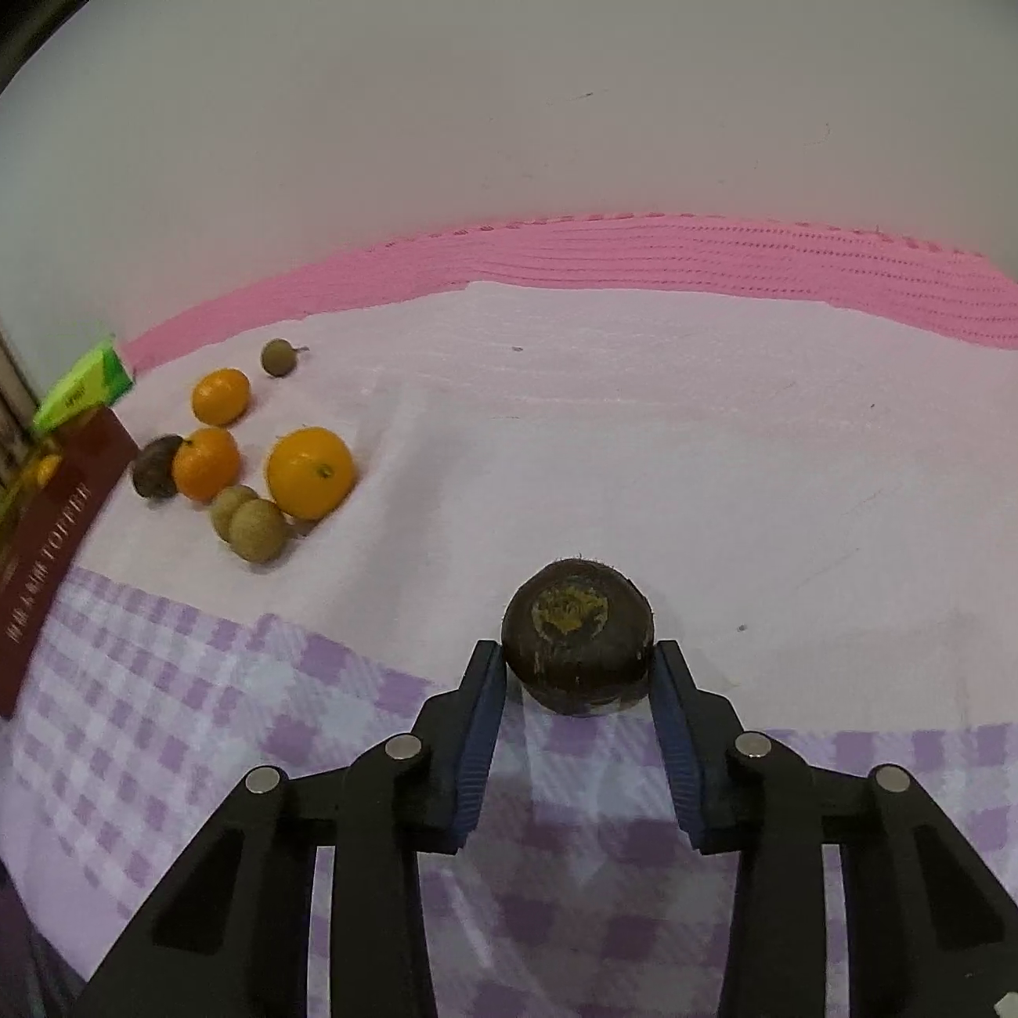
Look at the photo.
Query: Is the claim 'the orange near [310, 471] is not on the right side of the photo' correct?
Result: yes
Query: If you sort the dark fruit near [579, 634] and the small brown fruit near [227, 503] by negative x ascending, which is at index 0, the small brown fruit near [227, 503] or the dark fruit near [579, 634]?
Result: the dark fruit
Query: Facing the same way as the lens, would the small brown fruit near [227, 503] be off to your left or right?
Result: left
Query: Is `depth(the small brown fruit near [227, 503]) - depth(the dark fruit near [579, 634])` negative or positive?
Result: positive
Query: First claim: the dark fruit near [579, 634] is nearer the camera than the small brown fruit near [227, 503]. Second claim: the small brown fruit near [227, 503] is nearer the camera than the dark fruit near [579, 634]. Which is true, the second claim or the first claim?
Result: the first claim
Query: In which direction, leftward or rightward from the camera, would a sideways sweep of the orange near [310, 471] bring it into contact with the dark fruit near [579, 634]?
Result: rightward
